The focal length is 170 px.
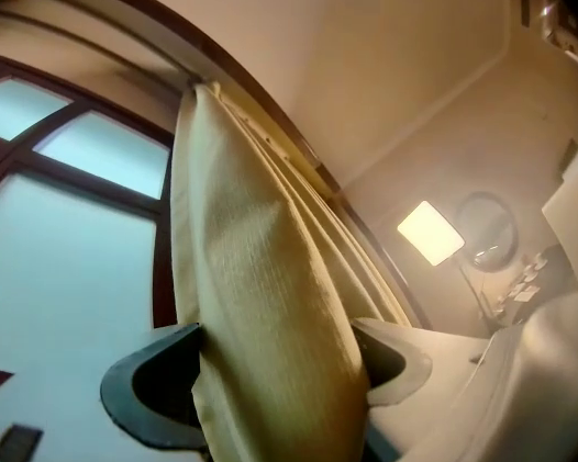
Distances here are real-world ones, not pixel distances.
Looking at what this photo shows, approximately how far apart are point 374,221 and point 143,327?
1929 millimetres

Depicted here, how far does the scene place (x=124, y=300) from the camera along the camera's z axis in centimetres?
15.9

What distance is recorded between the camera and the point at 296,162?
902 mm

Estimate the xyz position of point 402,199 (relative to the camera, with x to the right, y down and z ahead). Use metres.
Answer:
(1.225, -0.352, 1.613)

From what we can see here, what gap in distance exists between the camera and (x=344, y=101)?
1211 millimetres

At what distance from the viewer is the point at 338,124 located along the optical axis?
137.1 cm

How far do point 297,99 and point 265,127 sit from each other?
70.6 centimetres

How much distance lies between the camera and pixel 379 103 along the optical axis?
4.061 feet

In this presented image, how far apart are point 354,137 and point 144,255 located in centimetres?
185.8

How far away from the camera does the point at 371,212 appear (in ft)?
5.78

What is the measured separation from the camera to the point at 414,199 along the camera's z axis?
1544 mm

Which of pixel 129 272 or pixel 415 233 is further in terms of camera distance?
pixel 415 233

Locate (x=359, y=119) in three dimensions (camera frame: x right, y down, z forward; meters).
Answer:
(0.682, -1.063, 1.370)

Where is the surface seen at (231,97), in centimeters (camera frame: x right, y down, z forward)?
(-21.5, -53.5, 53.4)

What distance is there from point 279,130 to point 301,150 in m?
0.18

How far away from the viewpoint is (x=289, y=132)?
752mm

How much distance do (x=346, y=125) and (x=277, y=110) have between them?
3.475ft

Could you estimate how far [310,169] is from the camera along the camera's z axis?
38.23 inches

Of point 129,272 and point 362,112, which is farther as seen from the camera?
point 362,112

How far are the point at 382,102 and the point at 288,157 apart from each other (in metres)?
1.24
